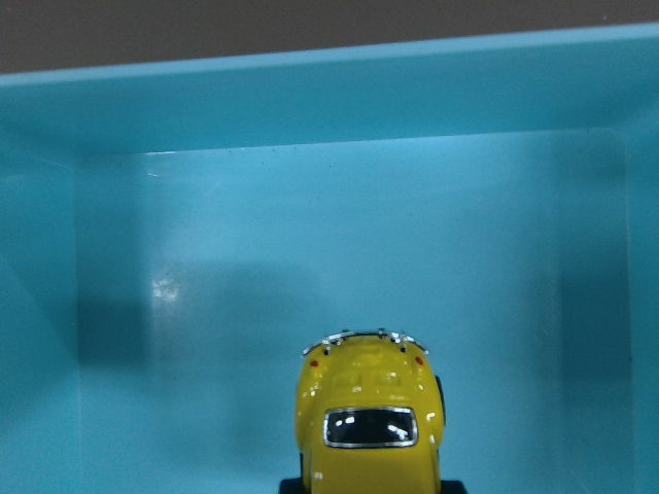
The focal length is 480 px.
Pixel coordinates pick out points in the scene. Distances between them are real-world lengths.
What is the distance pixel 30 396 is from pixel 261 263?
132 millimetres

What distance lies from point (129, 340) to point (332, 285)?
0.391 feet

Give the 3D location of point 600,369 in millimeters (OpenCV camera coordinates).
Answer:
(135, 62, 236)

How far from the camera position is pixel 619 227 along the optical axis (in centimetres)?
23.5

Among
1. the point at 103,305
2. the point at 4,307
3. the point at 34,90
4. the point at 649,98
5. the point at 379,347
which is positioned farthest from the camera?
the point at 103,305

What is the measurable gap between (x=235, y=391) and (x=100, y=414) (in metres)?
0.081

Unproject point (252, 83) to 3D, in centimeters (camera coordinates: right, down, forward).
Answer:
(-2.8, -5.8, 17.1)

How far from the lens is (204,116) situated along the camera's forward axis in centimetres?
20.7

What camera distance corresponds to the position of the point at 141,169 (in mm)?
264

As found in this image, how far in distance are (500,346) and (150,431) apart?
19.5cm

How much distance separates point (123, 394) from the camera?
0.267 m

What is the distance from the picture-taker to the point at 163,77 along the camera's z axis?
16.2 centimetres

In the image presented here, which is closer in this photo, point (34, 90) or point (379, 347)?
point (379, 347)

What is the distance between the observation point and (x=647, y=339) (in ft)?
0.743

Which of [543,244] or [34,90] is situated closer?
[34,90]

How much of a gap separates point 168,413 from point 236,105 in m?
0.173

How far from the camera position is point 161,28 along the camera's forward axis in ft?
0.883

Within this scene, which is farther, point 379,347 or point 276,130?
point 276,130

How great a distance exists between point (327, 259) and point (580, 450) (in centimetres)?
15.9

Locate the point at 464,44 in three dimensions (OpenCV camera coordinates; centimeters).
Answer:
(4.2, -6.2, 14.8)

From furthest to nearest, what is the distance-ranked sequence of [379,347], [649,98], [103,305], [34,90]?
1. [103,305]
2. [649,98]
3. [34,90]
4. [379,347]

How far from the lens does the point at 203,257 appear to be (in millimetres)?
261

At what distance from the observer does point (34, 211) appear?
23.9cm
